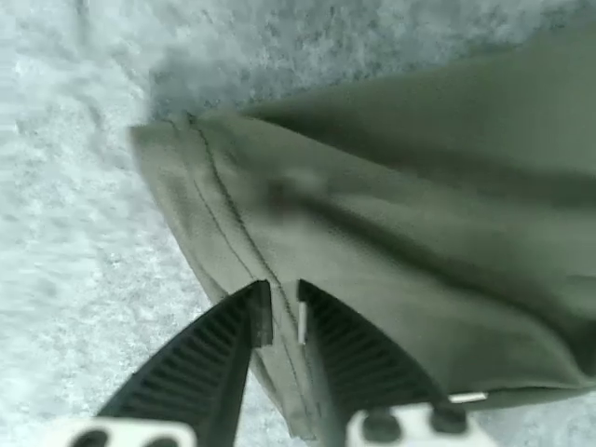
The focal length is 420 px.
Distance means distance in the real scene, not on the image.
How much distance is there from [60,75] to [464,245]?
0.148 meters

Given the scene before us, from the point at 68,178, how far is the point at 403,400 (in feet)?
0.419

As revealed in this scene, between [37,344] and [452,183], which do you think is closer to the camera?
[452,183]

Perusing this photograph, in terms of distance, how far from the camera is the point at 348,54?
130mm

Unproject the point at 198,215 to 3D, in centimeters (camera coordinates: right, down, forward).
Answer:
(-3.4, -0.3, 14.6)

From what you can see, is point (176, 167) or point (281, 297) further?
point (281, 297)

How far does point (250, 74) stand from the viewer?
0.433 feet

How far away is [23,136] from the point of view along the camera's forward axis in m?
0.137

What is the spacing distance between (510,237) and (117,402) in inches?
5.50

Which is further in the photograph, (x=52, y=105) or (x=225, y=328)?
(x=52, y=105)

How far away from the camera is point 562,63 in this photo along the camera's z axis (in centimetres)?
13.3

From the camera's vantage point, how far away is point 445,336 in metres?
0.178

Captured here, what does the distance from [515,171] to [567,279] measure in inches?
2.19

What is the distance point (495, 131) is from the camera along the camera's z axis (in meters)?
0.138

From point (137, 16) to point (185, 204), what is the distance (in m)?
0.058

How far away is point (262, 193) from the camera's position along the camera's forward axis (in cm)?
14.5

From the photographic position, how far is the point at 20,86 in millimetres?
129

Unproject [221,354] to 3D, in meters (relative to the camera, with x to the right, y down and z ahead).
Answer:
(-0.018, 0.030, 0.098)

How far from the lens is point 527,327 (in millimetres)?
175

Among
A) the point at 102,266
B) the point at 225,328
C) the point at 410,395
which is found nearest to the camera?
the point at 410,395

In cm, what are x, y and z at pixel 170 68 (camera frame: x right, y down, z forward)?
(-3.9, -4.8, 13.0)

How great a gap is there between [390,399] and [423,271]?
8.7 centimetres

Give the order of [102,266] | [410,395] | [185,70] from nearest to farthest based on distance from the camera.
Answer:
[410,395] < [185,70] < [102,266]
